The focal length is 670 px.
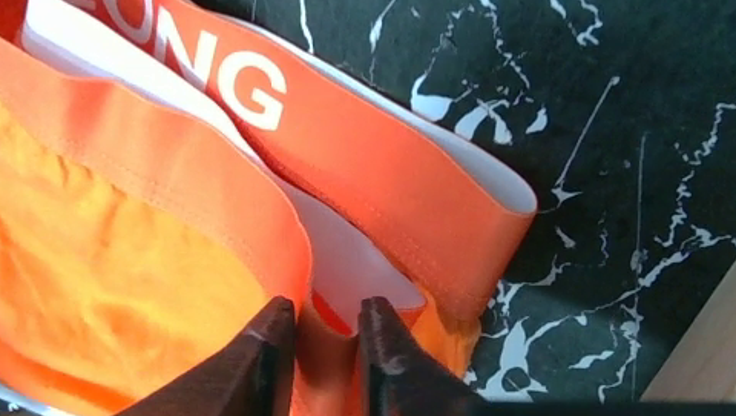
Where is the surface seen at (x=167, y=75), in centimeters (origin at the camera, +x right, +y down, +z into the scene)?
(-5.0, -3.3, 16.6)

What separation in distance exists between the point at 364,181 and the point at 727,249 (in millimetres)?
77

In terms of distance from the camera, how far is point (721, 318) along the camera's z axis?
0.111m

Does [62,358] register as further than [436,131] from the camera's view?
Yes

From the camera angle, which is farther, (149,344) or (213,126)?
(149,344)

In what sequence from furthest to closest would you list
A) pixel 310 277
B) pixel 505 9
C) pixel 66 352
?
pixel 66 352 → pixel 310 277 → pixel 505 9

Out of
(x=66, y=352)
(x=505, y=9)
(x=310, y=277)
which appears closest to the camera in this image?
(x=505, y=9)

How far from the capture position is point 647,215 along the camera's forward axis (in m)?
0.131

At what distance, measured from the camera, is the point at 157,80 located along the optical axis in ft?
0.549

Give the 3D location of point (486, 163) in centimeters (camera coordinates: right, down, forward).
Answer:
(2.5, -0.9, 14.1)

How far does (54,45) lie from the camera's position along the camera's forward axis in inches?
6.78

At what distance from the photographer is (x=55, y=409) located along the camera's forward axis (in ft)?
0.845

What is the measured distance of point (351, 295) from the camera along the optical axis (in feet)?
0.512

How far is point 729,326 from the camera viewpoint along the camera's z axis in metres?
0.103

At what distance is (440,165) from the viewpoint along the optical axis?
0.471 ft

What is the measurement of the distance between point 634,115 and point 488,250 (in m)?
0.041

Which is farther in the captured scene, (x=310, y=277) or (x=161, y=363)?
(x=161, y=363)

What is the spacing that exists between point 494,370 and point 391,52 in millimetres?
85

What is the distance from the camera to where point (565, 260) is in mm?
146

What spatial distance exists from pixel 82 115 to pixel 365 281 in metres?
0.088

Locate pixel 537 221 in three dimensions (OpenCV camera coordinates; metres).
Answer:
(0.037, 0.003, 0.145)

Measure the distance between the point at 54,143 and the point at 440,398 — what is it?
5.67 inches
